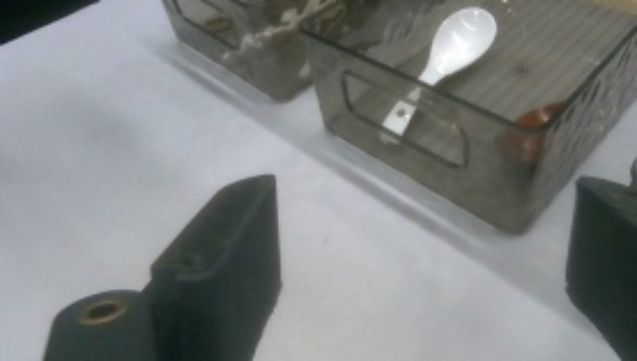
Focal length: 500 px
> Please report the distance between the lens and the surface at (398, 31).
Estimated at 34.6 cm.
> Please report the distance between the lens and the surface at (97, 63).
Estimated at 44.4 cm.
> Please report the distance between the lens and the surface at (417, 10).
Estimated at 35.0 cm.
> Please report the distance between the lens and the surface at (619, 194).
Estimated at 8.4 cm.
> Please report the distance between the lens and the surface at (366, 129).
Estimated at 29.4 cm.
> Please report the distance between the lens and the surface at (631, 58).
Estimated at 24.4 cm.
